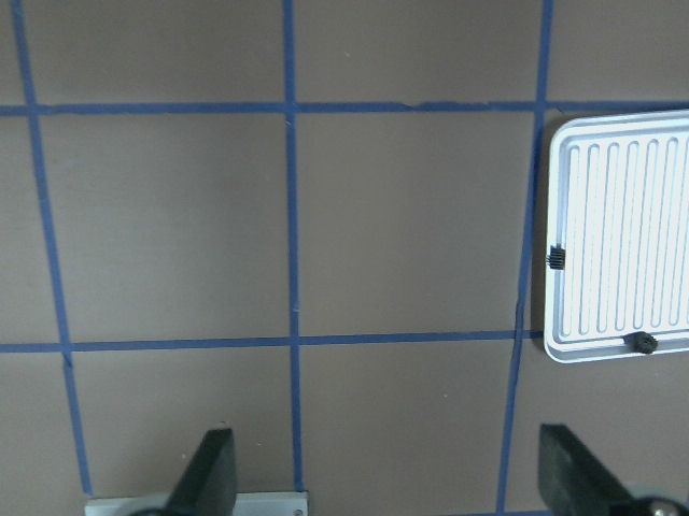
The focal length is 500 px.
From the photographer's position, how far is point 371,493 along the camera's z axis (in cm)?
58.7

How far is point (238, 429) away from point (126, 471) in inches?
5.49

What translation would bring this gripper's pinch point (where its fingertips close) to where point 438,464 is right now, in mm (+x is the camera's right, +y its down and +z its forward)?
(95, 182, 420)

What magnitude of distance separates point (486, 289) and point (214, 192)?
11.55 inches

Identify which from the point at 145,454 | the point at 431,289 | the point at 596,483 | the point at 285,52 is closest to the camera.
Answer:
the point at 596,483

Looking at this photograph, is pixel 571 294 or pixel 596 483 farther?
pixel 571 294

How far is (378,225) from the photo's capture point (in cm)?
50.2

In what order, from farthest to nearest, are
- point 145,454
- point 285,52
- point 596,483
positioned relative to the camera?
1. point 145,454
2. point 285,52
3. point 596,483

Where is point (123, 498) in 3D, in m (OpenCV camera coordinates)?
(-0.258, 0.278, 0.576)

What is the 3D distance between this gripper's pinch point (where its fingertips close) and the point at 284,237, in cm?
35.8

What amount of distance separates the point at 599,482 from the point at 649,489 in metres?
0.622

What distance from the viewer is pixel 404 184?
49.2cm

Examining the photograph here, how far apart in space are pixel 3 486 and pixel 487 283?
589mm

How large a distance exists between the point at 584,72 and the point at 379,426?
0.420 meters

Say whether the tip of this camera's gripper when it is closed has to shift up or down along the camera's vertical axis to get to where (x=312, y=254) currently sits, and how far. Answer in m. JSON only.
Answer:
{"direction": "up", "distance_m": 0.062}

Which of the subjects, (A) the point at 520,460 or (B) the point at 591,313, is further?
(A) the point at 520,460

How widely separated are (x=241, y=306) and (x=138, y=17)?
28.5cm

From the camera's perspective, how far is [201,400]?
545 mm

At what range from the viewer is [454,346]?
541 mm

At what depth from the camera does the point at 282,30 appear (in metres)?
0.450

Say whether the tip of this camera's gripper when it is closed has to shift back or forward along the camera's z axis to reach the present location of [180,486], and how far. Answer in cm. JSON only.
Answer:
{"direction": "back", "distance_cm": 4.6}

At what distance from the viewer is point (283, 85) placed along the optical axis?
0.462 meters

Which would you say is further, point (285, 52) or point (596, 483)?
point (285, 52)

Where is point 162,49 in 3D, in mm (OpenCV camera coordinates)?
(-166, -188, 450)

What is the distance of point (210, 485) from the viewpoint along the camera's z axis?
0.395 feet

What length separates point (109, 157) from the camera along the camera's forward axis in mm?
473

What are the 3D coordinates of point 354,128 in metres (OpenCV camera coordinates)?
(0.008, -0.123, 0.476)
